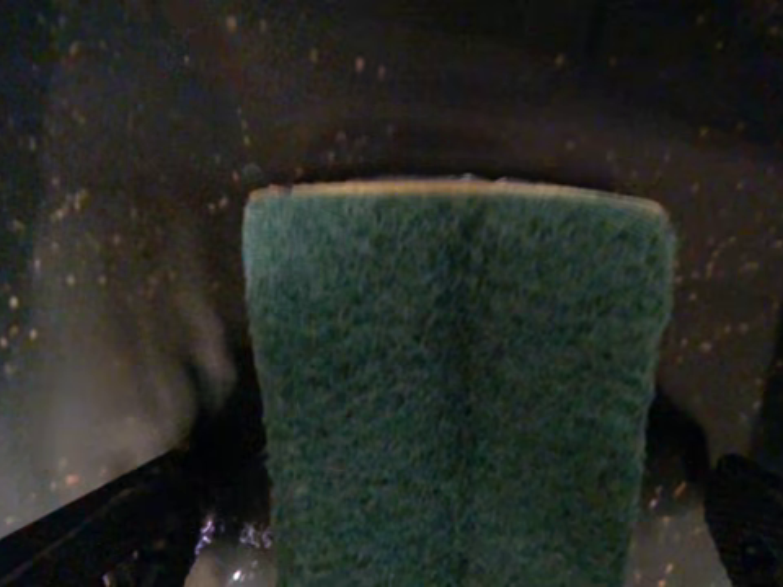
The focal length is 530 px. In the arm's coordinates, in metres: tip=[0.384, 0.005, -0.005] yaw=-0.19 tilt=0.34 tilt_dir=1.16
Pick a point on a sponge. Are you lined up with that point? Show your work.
Sponge: pixel (459, 375)
Spot straight below the gripper: (449, 482)
Error right in the image ~ 0.001 m
Error up in the image ~ 0.024 m
Image right, in the arm's axes = (cos(yaw), sin(yaw)) = (cos(-0.19), sin(-0.19)) = (0.982, -0.189)
Image up, in the arm's axes = (-sin(yaw), cos(yaw)) = (0.189, 0.982)
Move = error right * image right + error up * image up = 0.001 * (0.982, -0.189) + 0.024 * (0.189, 0.982) = (0.006, 0.023) m
New position = tip + move = (0.384, 0.005) + (0.006, 0.023) = (0.390, 0.028) m
Length of the move = sqrt(0.006**2 + 0.023**2) = 0.024 m
Lined up (within 0.02 m)? 0.024 >= 0.02, so no
